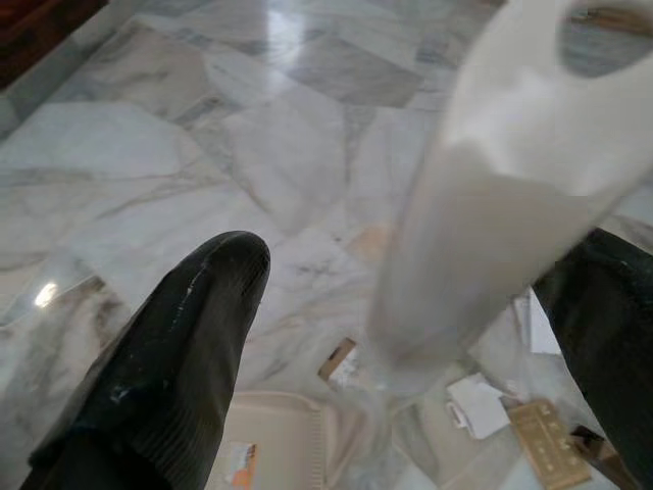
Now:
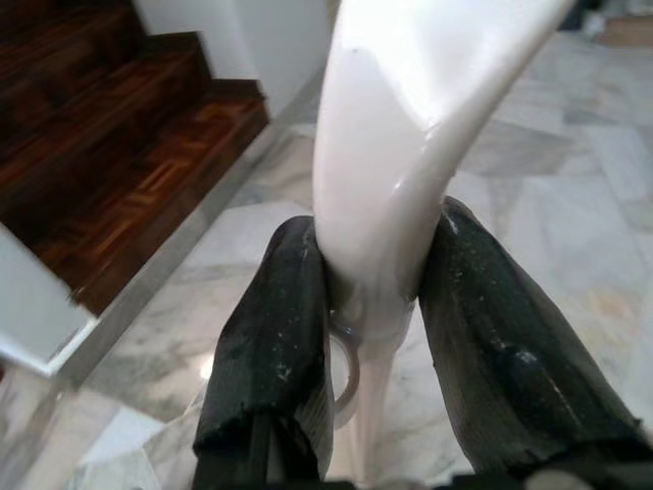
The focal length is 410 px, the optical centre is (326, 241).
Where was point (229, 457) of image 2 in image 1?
on the gripper
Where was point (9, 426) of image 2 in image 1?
out of view
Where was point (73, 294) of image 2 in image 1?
out of view
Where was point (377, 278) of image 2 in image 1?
moved
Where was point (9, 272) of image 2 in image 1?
out of view
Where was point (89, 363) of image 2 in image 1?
out of view
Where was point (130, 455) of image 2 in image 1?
out of view
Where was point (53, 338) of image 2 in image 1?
out of view
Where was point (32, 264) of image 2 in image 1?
out of view
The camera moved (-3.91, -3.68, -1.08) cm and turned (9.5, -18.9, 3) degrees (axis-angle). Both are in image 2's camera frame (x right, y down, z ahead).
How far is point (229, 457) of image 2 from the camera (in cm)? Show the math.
Same point in image 1: it moves with the camera, so can't triangulate
Depth ≈ 7.5 cm
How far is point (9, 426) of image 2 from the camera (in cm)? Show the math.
Same point in image 1: out of view, so can't triangulate
Depth ≈ 98.0 cm
